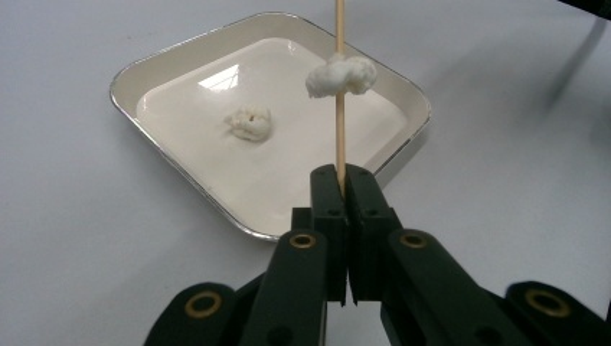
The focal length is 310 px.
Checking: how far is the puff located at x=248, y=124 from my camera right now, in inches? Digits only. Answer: 6.9
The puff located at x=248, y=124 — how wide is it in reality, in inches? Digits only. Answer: 0.9
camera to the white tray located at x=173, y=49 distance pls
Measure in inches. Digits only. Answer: 7.8
